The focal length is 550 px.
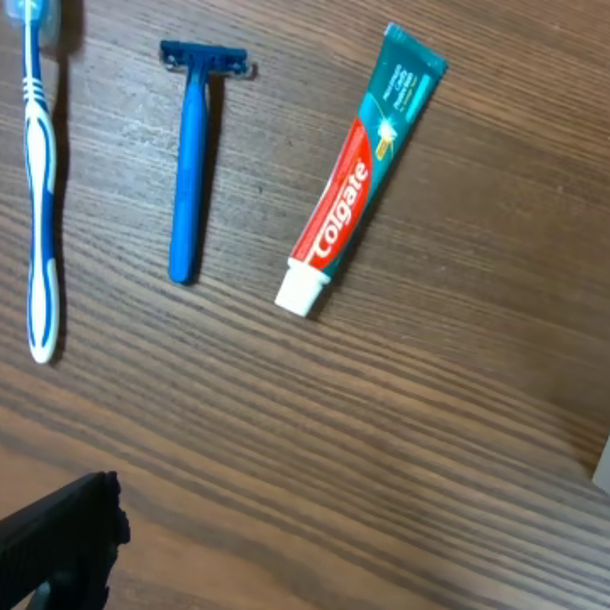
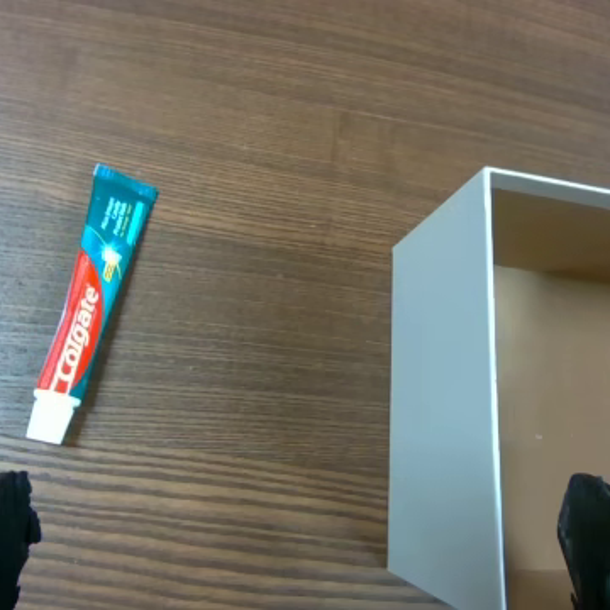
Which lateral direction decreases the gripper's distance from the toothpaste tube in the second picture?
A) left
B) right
A
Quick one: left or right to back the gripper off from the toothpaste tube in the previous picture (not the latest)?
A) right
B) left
B
